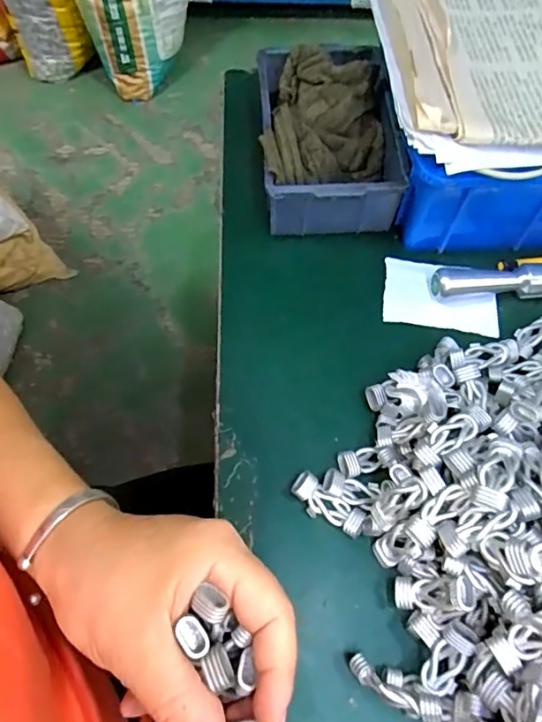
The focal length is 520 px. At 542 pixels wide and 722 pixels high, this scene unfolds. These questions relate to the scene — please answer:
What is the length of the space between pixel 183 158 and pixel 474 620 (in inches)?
52.94

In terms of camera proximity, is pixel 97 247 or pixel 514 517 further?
pixel 97 247

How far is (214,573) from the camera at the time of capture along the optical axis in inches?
8.02

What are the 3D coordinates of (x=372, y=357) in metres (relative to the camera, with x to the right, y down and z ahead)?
(0.068, -0.003, 0.342)

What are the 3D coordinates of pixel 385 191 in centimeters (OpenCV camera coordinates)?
(7.4, -10.9, 33.2)

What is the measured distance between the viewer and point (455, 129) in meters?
0.283

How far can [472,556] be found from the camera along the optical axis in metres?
0.246

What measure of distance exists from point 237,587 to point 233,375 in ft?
0.521

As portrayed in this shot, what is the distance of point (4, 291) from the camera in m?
1.196

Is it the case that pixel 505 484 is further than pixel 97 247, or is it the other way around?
pixel 97 247

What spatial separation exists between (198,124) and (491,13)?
121.2 cm

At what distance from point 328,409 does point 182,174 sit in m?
1.191

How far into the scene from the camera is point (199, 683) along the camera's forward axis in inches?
7.54

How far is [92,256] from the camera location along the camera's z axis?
1264 millimetres

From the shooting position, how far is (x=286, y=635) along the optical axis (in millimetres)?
200

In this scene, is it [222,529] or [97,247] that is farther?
[97,247]

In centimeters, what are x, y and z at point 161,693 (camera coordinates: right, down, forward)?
(-4.0, 12.0, 18.6)

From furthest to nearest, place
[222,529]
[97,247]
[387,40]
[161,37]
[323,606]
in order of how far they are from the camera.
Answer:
[161,37] → [97,247] → [387,40] → [323,606] → [222,529]

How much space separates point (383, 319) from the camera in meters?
0.353

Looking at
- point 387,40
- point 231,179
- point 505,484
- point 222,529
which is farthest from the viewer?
point 231,179

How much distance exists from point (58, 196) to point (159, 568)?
138.2 centimetres

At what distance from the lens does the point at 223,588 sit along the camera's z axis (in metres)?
0.202

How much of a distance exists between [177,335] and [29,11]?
1.049m
